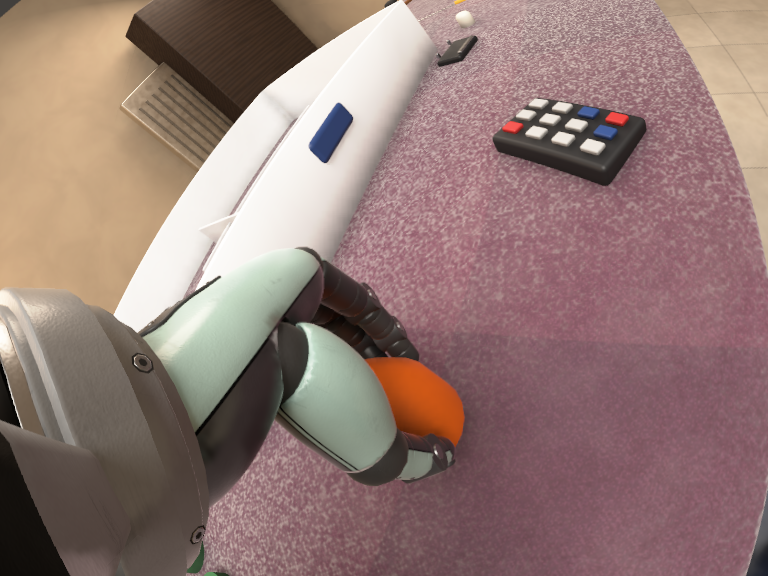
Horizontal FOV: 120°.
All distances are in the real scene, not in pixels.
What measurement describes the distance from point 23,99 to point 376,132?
272.6 cm

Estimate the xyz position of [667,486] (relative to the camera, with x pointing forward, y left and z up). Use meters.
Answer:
(0.126, -0.143, -0.100)

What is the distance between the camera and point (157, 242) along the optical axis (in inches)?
25.83

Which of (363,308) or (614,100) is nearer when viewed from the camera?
(363,308)

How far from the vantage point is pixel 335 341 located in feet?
0.313

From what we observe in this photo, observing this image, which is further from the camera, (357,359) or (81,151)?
(81,151)

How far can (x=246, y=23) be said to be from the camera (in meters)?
2.174

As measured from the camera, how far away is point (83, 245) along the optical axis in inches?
70.86

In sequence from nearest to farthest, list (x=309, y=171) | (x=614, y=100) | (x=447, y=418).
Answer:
(x=447, y=418)
(x=614, y=100)
(x=309, y=171)

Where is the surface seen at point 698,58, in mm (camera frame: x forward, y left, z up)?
(1003, -1466, 1069)

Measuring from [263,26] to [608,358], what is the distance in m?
3.189

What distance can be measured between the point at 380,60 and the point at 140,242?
2343mm

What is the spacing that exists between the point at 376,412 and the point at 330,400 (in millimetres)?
16

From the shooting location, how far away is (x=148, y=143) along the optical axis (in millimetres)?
2093

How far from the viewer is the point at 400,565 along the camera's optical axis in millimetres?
186

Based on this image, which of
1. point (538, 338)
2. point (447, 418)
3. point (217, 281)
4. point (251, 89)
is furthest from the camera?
point (251, 89)

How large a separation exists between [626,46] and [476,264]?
1.097 ft

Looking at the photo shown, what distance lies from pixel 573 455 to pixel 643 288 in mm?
109

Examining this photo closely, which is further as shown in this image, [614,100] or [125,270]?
[125,270]

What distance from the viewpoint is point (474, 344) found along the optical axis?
0.803 ft

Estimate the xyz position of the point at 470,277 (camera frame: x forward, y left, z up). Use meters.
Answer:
(0.277, -0.067, 0.008)

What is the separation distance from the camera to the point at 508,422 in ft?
0.660

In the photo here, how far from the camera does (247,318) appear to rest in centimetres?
7.9
